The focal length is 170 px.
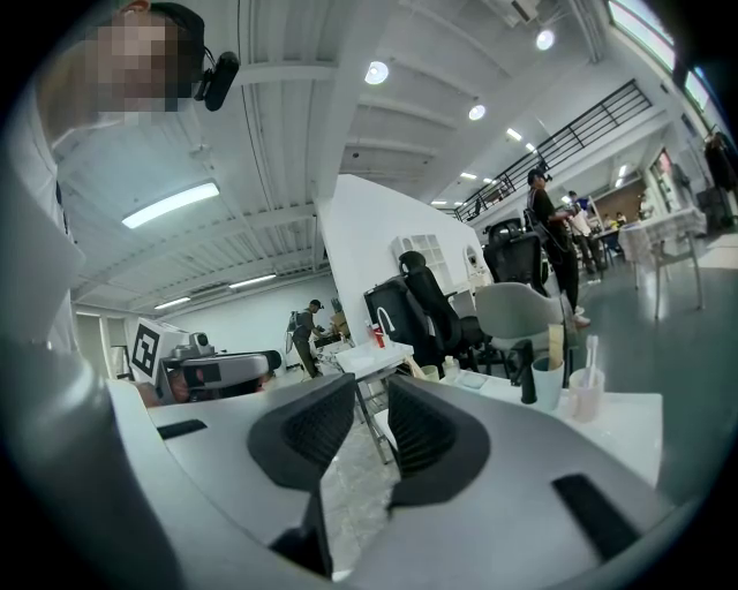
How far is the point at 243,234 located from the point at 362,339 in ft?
8.347

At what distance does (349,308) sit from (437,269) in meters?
2.039

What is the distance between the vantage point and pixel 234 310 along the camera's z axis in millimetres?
4033

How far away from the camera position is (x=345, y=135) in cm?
119.9

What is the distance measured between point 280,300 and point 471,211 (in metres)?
6.951

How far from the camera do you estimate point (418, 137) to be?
4.326 m

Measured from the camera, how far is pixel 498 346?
2.596 ft

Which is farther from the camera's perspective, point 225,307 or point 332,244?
point 225,307

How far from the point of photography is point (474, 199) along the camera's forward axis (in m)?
5.267

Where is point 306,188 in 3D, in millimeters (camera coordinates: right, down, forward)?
(-856, -1368, 2035)

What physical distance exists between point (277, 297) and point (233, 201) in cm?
321.2

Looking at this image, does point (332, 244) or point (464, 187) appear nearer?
point (332, 244)

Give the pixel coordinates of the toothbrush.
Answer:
(588,352)

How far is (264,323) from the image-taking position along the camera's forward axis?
13.881ft

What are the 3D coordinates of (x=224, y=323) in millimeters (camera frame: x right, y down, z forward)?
(-3985, 866, 3881)

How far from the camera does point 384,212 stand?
10.148 ft

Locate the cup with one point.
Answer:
[587, 395]

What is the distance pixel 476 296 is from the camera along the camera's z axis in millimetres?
747

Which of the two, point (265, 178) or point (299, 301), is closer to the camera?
point (265, 178)
